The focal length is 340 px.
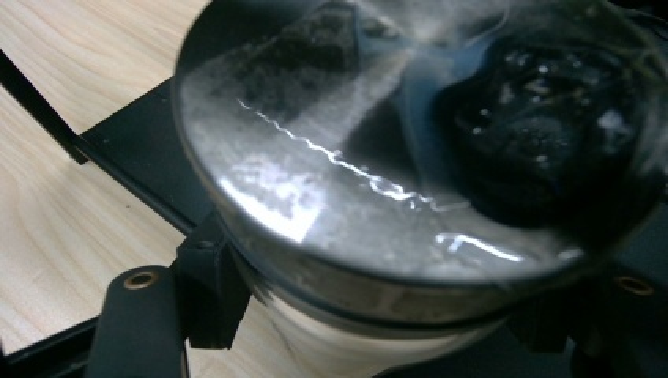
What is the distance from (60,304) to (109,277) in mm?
21

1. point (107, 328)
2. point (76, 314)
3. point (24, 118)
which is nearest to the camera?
point (107, 328)

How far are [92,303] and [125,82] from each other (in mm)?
152

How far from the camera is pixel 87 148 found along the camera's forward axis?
0.190 m

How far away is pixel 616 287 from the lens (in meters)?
0.064

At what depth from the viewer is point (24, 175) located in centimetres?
18.8

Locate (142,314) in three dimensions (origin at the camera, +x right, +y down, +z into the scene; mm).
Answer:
(-33, 22, 59)

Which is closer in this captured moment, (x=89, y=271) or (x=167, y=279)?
(x=167, y=279)

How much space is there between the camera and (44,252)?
16.5 centimetres

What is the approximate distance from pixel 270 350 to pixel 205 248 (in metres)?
0.091

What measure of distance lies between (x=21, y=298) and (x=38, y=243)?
27 millimetres

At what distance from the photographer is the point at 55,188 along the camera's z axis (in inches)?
7.27

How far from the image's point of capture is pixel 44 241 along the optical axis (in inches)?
6.63

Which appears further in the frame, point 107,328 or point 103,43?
point 103,43

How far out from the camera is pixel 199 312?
7.2cm

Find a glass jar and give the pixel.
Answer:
(410, 158)

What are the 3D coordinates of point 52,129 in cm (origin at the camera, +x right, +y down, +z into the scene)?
(-14.2, -3.0, 17.2)

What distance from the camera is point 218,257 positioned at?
7.2 cm
